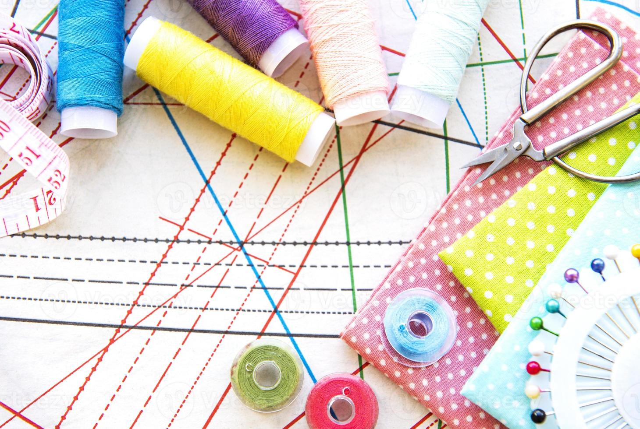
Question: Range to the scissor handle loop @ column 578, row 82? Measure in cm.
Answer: About 21.3 cm.

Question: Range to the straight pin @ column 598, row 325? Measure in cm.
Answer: About 20.2 cm.

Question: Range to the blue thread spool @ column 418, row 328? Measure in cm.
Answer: About 22.1 cm.

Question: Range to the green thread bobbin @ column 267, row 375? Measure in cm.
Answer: About 22.1 cm.

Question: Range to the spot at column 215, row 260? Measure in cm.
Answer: About 23.0 cm.

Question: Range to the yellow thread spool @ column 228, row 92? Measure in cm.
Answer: About 22.0 cm.

